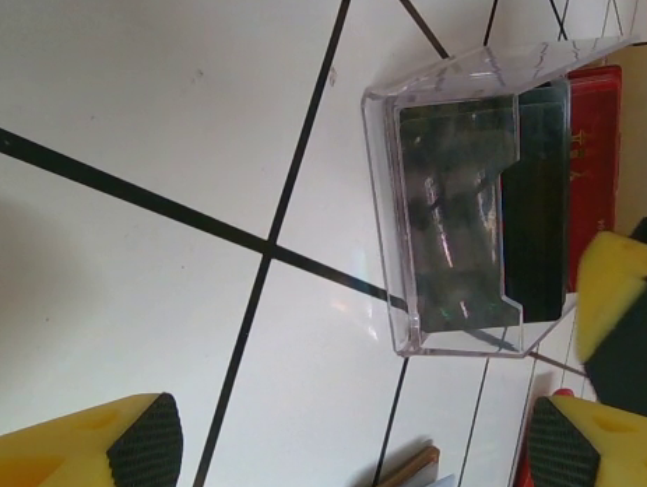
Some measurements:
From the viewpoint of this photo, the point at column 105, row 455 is 0.07 metres away.
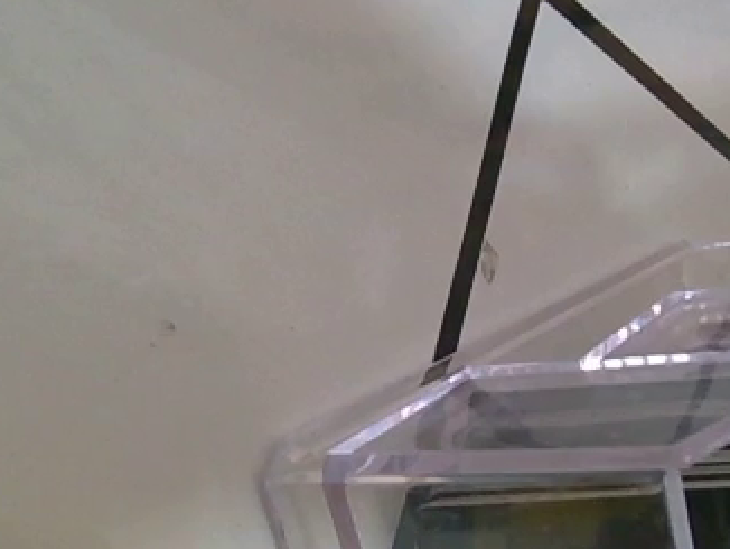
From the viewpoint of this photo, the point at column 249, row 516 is 0.10 metres away.
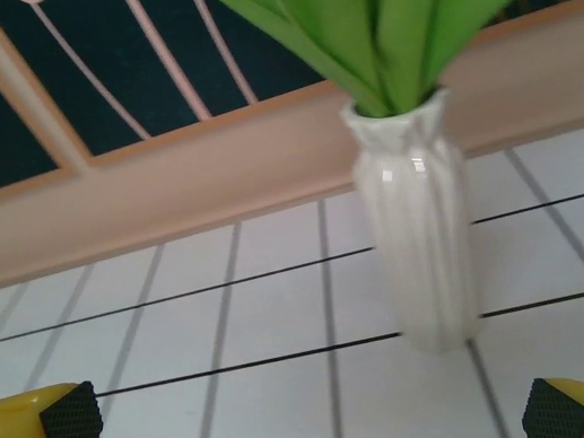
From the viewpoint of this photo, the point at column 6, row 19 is 0.43 metres away.
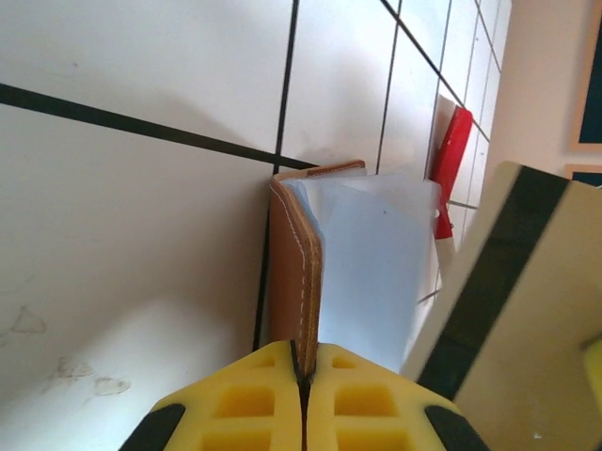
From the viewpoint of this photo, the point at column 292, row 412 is 0.06 metres away.
